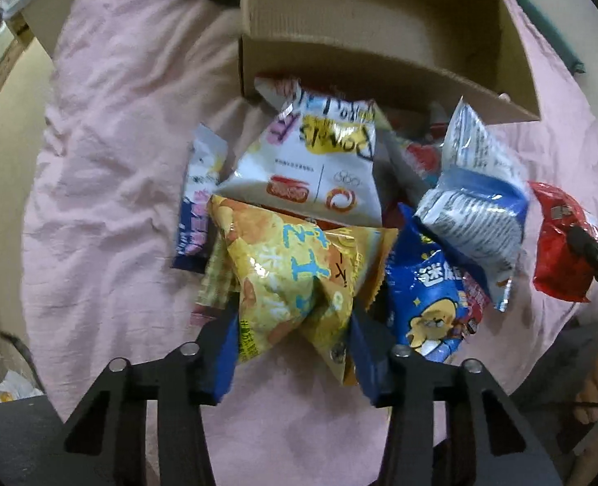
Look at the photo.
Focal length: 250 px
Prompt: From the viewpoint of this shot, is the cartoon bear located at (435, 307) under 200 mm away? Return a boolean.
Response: True

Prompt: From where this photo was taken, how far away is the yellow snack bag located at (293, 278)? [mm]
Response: 98

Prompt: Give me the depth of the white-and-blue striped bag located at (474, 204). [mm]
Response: 108

